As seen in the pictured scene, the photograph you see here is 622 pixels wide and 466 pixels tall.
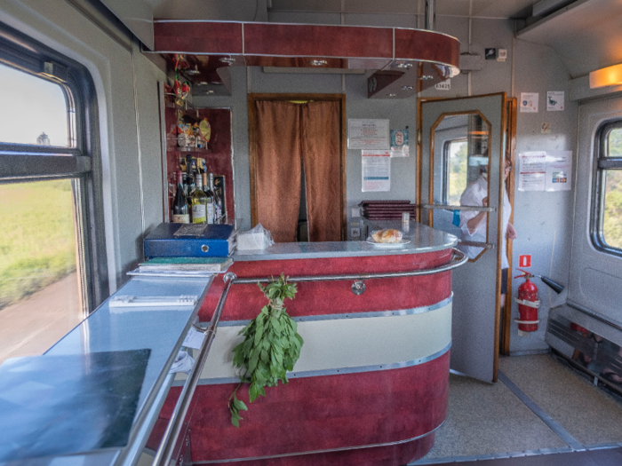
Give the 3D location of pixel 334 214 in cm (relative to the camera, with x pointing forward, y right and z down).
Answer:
(446, 23, -18)

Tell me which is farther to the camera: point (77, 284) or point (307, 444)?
point (307, 444)

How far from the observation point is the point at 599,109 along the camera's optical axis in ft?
13.5

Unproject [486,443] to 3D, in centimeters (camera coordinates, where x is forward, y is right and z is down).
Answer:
(307, 117, 141)

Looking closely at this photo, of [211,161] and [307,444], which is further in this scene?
[211,161]

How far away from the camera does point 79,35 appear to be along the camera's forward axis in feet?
5.62

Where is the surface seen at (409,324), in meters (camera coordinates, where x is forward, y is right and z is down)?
(2.70, 0.58, 0.54)

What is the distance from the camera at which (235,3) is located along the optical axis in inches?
135

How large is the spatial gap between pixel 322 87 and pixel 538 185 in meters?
2.31

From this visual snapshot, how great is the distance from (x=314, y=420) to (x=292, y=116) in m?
2.74

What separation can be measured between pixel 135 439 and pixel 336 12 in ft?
13.7

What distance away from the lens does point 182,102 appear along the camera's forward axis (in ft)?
10.2

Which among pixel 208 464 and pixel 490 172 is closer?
pixel 208 464

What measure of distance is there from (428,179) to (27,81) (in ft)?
11.7

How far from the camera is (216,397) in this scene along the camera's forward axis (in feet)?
8.27

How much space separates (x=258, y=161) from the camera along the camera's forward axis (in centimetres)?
431

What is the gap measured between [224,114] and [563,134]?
326 centimetres

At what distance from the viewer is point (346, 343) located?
2611 millimetres

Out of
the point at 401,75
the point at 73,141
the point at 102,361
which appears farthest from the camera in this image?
the point at 401,75

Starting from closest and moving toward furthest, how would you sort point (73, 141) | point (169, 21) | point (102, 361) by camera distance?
point (102, 361) < point (73, 141) < point (169, 21)

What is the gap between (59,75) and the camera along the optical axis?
1703mm

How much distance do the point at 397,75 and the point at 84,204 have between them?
243 centimetres

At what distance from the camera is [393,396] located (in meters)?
2.73
